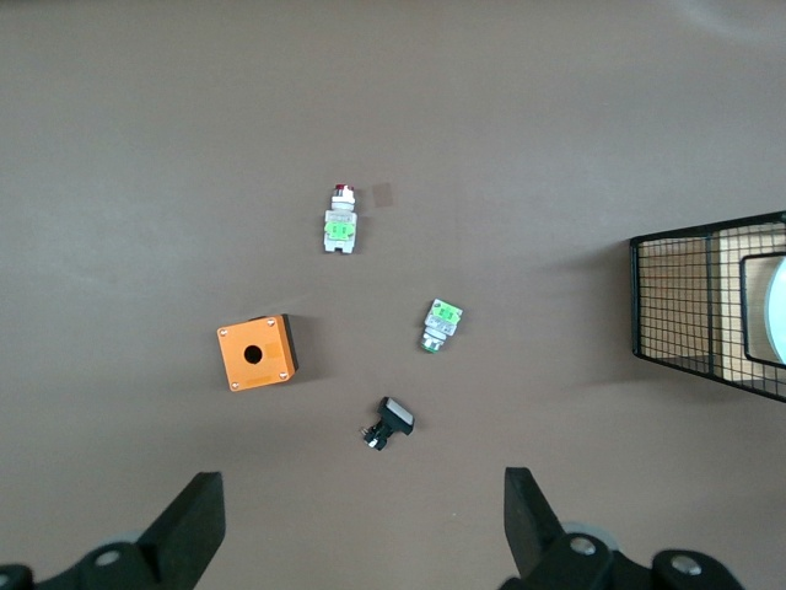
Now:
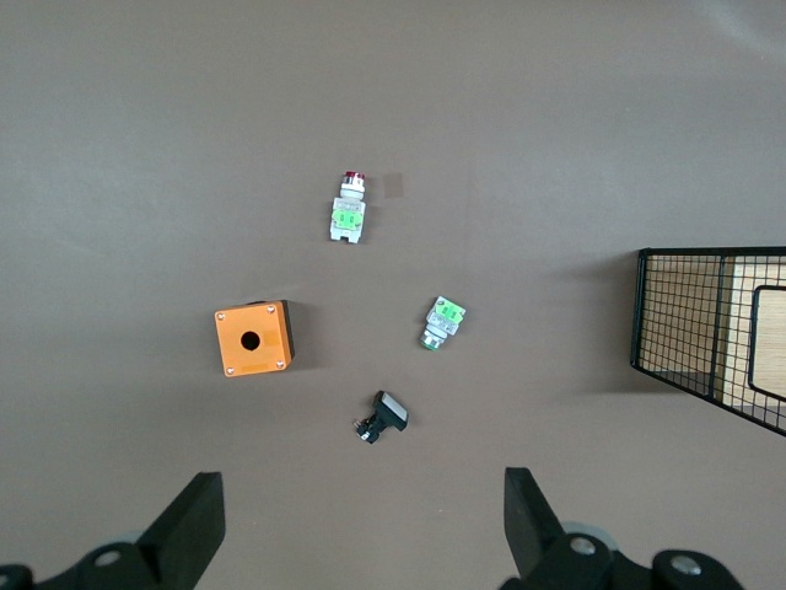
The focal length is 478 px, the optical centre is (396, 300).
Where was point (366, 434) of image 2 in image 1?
[374, 441]
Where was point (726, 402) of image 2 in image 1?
[726, 377]
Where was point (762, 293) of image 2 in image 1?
[747, 263]
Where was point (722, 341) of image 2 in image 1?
[716, 316]
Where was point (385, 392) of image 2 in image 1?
[389, 398]
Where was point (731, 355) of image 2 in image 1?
[726, 329]
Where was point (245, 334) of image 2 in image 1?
[247, 349]
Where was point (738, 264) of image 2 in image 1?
[723, 239]
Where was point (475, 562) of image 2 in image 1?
[494, 566]
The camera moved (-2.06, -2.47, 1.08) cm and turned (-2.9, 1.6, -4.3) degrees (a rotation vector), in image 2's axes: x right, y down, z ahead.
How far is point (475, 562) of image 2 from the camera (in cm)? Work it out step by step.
Match in image 1: (494, 566)
Lens distortion: small
Corrected for the turn = (494, 566) rotated by (2.9, -1.6, 4.3) degrees = (459, 540)
Disparity in y = 540 - 562 = -22 px
Pixels from centre = 540 - 300 = 240 px
Depth = (focal length × move down - pixels from centre × move ahead) / disparity = (478 × (-2.47) - 240 × 1.08) / (-22) = (-1180.66 - 259.2) / (-22) = -1439.86 / (-22) = 65.4 cm
